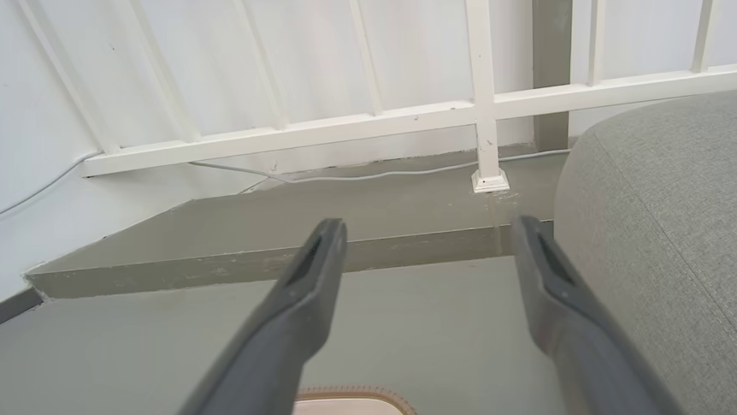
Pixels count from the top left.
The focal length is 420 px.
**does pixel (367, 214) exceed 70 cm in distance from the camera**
Yes.

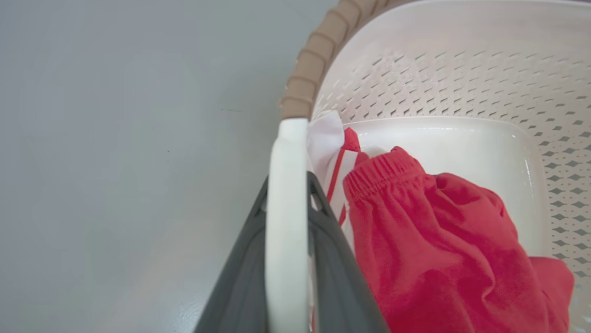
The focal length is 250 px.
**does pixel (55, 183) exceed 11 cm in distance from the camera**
Yes.

